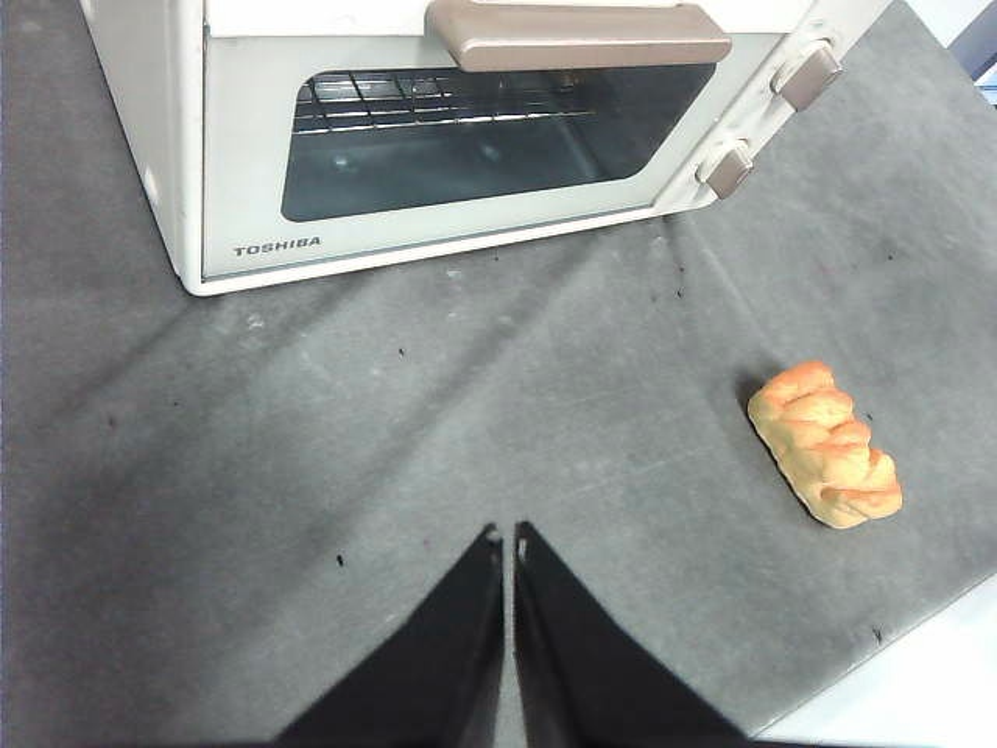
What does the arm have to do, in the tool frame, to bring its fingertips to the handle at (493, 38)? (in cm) left: 0.6 cm, then up: 9.5 cm, then forward: 15.4 cm
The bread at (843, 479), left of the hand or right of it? right
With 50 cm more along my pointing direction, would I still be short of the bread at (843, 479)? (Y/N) N
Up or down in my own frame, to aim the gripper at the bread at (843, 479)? down
